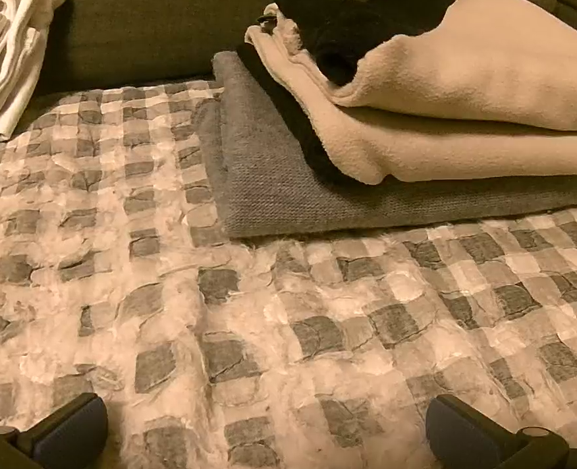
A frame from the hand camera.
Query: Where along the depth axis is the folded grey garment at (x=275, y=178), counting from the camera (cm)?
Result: Approximately 20.1cm.
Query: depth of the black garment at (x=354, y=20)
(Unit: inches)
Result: 7.1in or so.
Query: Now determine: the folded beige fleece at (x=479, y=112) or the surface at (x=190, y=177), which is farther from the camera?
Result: The more distant is the surface at (x=190, y=177).
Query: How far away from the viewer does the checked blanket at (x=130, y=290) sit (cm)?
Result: Depth: 18.8cm.
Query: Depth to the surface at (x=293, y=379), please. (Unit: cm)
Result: Somewhere near 15.5cm.
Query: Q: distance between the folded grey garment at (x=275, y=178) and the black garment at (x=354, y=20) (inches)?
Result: Approximately 2.9in.
